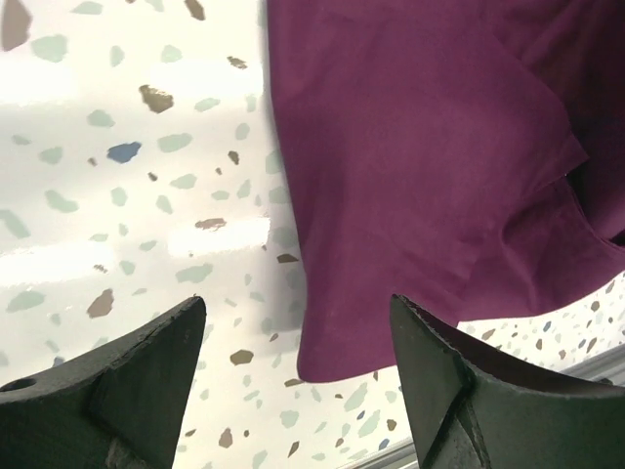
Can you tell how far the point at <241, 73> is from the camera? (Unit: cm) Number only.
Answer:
25
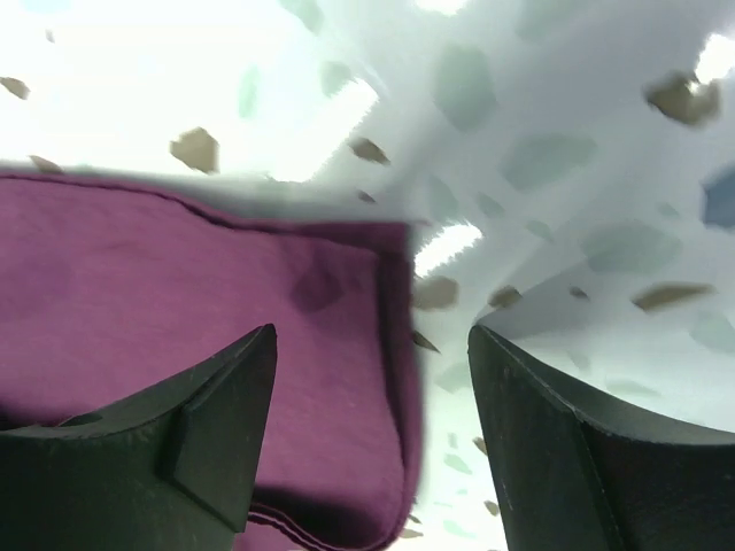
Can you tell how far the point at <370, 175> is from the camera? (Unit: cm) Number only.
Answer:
13
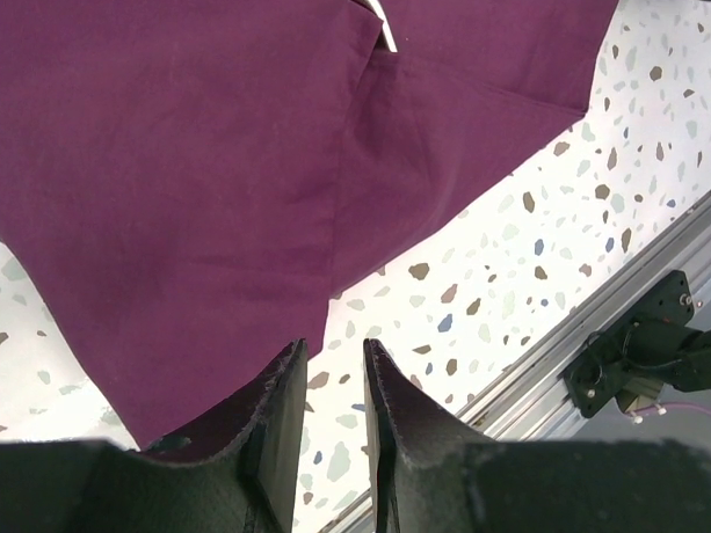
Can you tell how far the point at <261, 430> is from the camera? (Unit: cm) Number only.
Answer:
8
